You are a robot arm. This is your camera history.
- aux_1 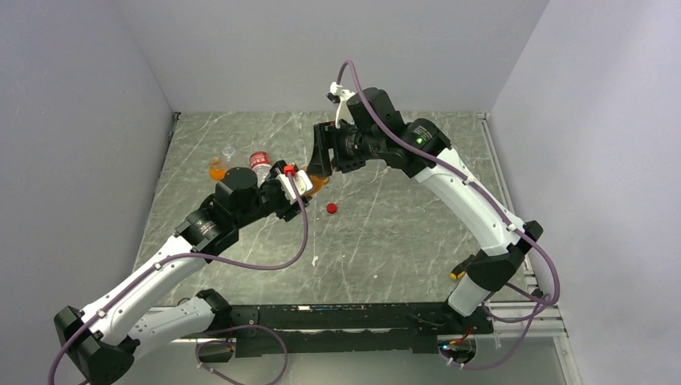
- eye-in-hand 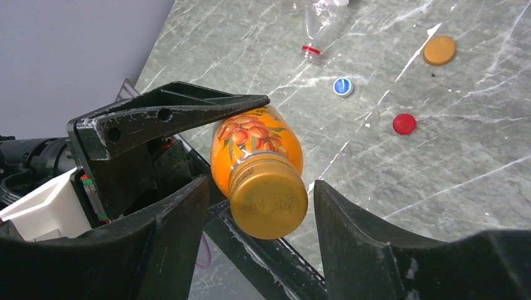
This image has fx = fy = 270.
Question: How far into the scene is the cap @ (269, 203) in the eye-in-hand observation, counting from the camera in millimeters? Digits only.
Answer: 136

